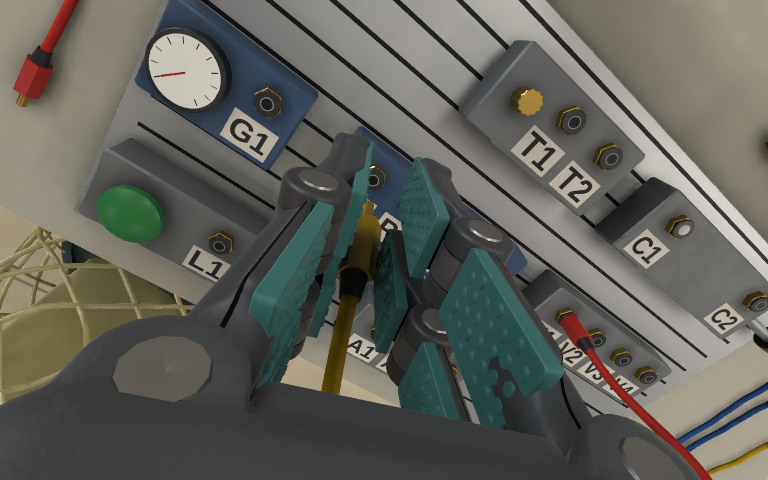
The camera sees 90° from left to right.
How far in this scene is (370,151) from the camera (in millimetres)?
120

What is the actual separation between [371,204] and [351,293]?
4.5 centimetres

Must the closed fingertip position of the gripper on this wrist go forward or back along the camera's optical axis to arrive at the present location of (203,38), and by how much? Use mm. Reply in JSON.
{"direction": "forward", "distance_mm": 87}

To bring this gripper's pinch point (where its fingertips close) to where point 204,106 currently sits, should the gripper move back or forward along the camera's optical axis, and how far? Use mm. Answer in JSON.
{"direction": "forward", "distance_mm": 104}

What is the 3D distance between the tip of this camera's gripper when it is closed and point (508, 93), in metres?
0.170

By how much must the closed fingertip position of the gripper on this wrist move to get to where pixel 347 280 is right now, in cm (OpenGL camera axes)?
(-0.9, -1.7, -1.0)

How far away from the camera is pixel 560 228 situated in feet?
1.086

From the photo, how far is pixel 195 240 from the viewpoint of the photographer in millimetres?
291

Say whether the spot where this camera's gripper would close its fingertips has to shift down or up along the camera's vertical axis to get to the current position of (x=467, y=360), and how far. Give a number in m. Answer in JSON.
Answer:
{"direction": "down", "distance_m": 0.026}

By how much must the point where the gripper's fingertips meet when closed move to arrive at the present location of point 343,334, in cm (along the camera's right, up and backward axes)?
(-1.0, -3.4, 0.0)

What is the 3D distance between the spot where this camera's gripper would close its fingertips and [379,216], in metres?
0.157

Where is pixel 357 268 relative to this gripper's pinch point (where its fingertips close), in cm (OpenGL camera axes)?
(-0.6, -1.3, -1.2)

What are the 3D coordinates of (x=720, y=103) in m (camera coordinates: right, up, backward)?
(0.259, 0.105, -0.295)

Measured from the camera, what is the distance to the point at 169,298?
3.392ft

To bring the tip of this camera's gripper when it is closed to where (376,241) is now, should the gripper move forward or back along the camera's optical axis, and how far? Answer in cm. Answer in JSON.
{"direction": "forward", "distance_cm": 2.4}

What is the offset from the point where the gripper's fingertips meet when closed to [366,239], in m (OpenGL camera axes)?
(-0.003, -0.002, -0.019)

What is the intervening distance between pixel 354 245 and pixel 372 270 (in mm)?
12

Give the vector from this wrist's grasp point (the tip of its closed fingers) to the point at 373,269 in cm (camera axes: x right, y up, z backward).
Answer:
(0.0, -1.4, -1.7)

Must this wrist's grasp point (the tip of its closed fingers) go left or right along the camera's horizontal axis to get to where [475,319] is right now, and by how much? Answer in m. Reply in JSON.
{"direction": "right", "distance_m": 0.022}
